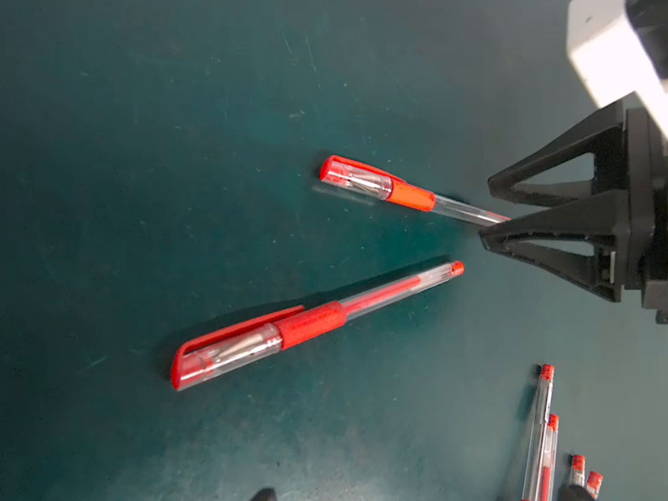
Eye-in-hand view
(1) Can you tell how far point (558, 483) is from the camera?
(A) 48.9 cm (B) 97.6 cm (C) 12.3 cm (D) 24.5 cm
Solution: D
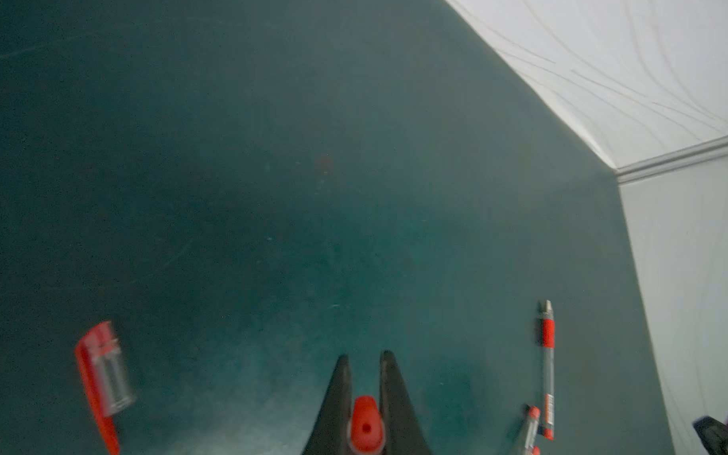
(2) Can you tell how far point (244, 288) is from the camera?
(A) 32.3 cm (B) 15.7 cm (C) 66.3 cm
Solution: B
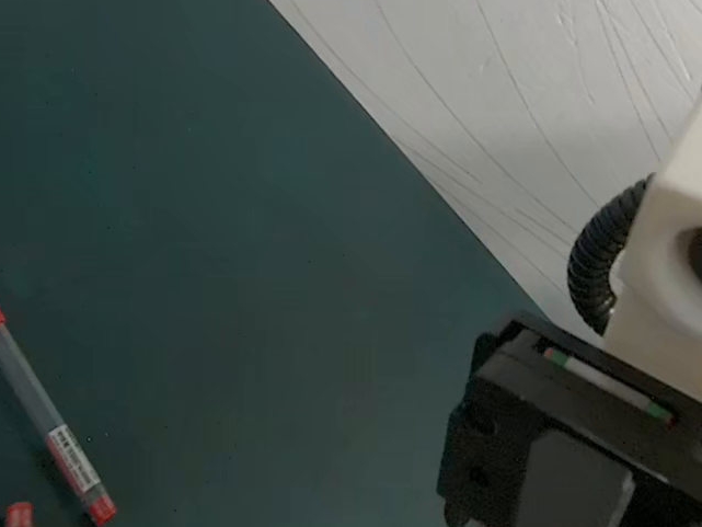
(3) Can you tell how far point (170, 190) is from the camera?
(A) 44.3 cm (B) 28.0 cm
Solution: A
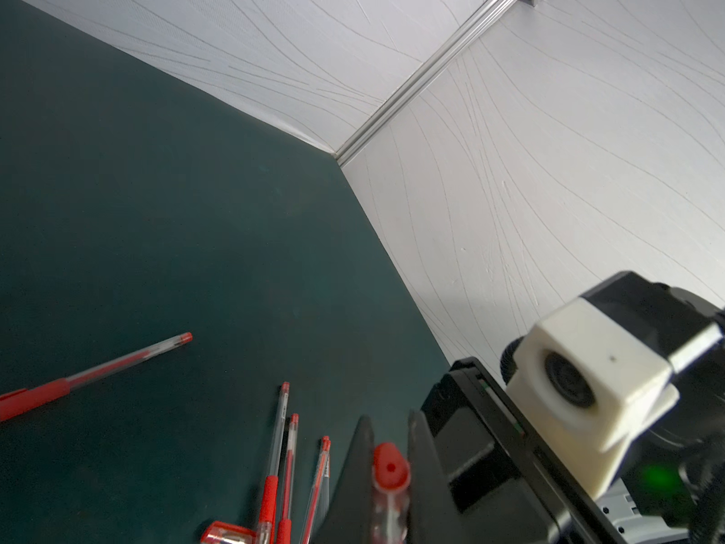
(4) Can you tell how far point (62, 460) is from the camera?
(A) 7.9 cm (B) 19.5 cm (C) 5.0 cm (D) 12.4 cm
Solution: B
